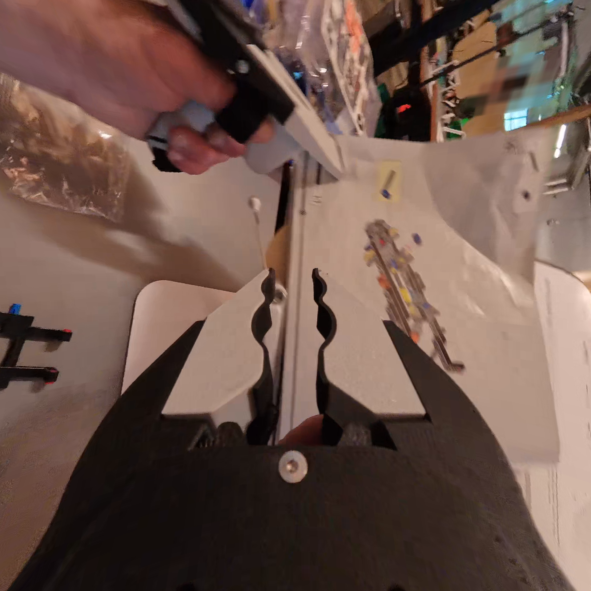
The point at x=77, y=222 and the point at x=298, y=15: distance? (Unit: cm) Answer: 33.8
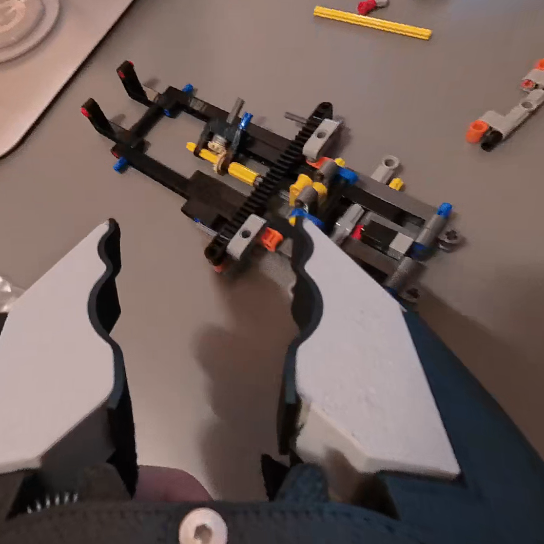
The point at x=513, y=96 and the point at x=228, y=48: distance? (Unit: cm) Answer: 16.3
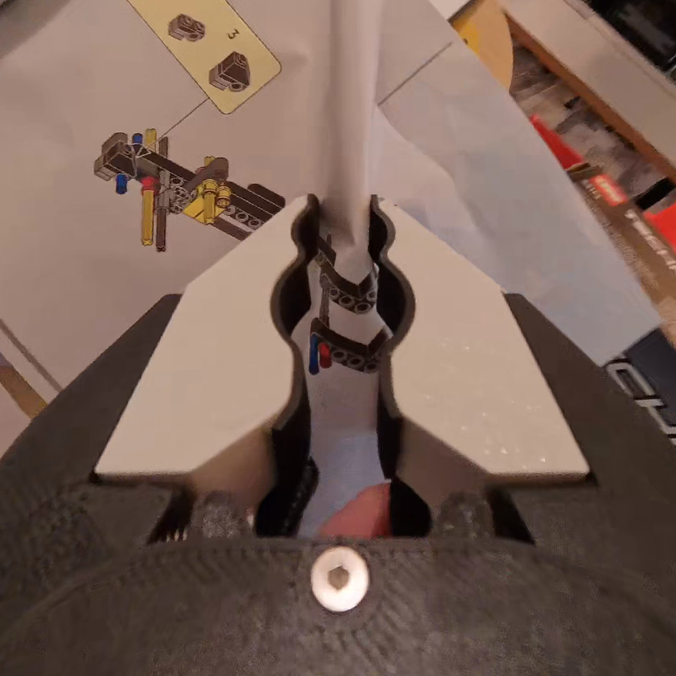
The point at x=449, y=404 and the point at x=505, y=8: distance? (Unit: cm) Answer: 149.5
